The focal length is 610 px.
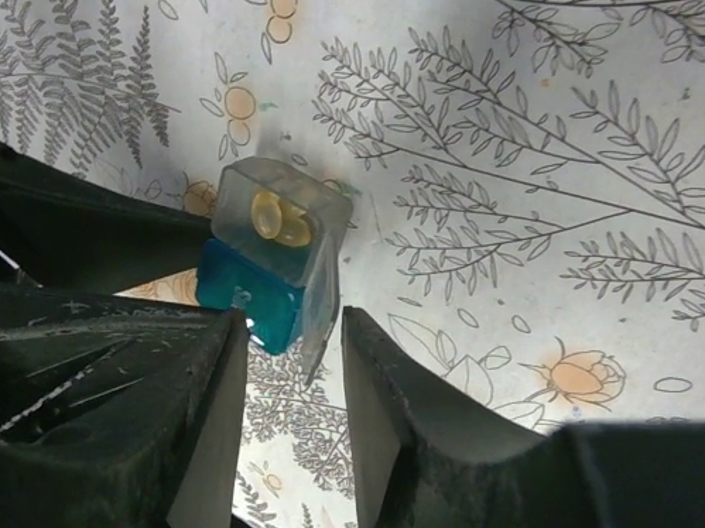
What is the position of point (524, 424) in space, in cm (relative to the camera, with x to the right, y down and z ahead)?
(5.1, 4.8, 19.1)

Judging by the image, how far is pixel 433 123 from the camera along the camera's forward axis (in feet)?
0.555

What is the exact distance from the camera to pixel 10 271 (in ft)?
0.654

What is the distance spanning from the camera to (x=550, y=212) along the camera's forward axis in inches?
6.42

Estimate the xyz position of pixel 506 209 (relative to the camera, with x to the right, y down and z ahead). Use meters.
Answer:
(0.041, -0.015, 0.168)

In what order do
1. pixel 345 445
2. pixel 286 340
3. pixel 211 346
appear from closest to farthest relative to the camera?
pixel 211 346, pixel 286 340, pixel 345 445

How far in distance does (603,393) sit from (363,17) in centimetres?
12.3

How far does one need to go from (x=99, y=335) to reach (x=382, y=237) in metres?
0.089

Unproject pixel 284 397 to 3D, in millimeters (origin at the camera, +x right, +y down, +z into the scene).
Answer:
(-27, 53, 242)

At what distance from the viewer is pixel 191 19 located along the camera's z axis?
0.196m

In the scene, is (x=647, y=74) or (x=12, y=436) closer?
(x=647, y=74)

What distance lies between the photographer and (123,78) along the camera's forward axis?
221 mm

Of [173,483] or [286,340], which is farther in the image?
[286,340]

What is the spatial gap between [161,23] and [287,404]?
150mm

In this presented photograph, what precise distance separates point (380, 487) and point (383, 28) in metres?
0.127

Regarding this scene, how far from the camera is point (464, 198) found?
17.3 centimetres

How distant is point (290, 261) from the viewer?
0.187 m

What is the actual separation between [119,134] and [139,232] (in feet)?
0.183

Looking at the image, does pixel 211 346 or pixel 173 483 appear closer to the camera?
pixel 173 483

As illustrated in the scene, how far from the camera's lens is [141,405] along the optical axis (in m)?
0.084

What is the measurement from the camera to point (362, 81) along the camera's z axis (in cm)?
17.4

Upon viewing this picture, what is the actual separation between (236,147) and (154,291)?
0.085 m

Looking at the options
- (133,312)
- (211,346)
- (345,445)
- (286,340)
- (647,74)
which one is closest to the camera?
(211,346)
